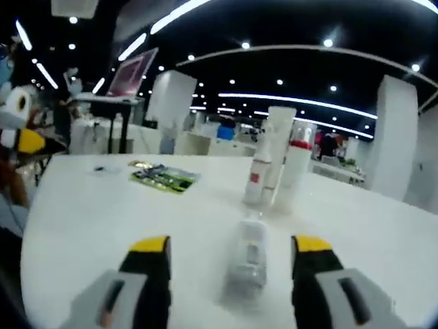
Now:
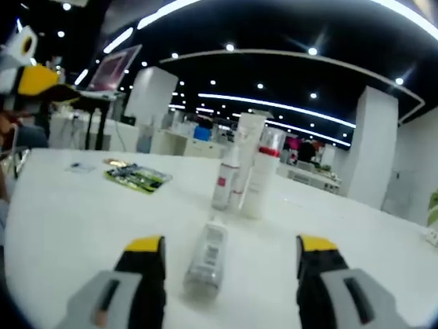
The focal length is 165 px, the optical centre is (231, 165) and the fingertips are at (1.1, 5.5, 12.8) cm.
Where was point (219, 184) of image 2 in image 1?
[252, 180]
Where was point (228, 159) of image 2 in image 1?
[261, 155]
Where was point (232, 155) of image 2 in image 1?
[264, 150]
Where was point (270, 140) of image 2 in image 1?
[302, 133]
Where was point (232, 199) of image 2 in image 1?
[264, 195]
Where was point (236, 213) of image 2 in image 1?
[268, 210]
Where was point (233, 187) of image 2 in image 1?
[266, 183]
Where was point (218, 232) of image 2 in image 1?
[256, 229]
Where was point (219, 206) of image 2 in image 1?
[251, 202]
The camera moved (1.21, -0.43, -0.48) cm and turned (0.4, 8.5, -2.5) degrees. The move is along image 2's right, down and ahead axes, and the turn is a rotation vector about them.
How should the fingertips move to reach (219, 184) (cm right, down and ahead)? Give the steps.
In image 1: (252, 180)
Lens distortion: small
Without the rotation = (252, 180) rotated by (-0.4, -8.5, 2.5) degrees = (227, 181)
Shift in x = 227 - 219 = 8 px, too small to triangulate
Estimated depth ≈ 28.7 cm
Right of the camera = (x - centre x) × depth / focal length = (219 - 231) × 28.7 / 165 = -2.1 cm
Down from the camera = (y - centre y) × depth / focal length = (184 - 165) × 28.7 / 165 = 3.3 cm
Offset = (right, down, depth) - fingertips = (-2.1, 3.3, 28.7) - (1.1, 5.5, 12.8) = (-3.2, -2.2, 15.9) cm
Between the fingers? no
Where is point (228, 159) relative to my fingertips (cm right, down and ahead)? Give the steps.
In image 1: (261, 155)
Lens distortion: small
Without the rotation = (261, 155) rotated by (-0.4, -8.5, 2.5) degrees = (237, 157)
Shift in x = 237 - 228 = 9 px, too small to triangulate
Estimated depth ≈ 28.4 cm
Right of the camera = (x - centre x) × depth / focal length = (228 - 231) × 28.4 / 165 = -0.5 cm
Down from the camera = (y - centre y) × depth / focal length = (159 - 165) × 28.4 / 165 = -1.0 cm
Offset = (right, down, depth) - fingertips = (-0.5, -1.0, 28.4) - (1.1, 5.5, 12.8) = (-1.6, -6.5, 15.6) cm
Between the fingers? no
